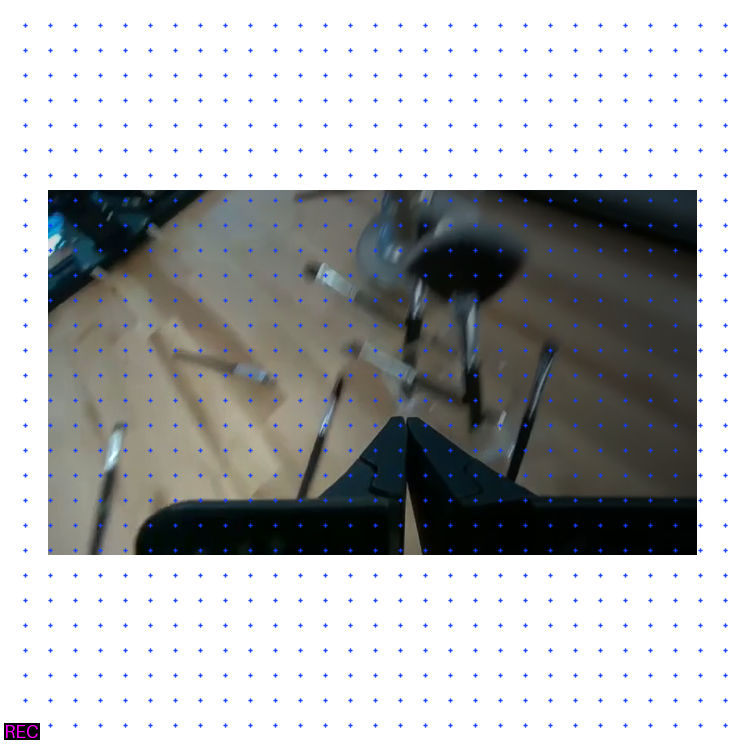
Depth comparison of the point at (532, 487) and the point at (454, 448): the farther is the point at (532, 487).
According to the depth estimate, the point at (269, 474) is 28 cm from the camera.
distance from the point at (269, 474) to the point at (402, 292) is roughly 21 cm
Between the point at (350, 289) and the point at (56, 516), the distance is 37 cm.
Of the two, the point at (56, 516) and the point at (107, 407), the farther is the point at (107, 407).
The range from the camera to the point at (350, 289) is 36 cm.
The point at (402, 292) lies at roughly 34 cm from the camera.
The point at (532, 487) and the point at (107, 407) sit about 45 cm from each other.
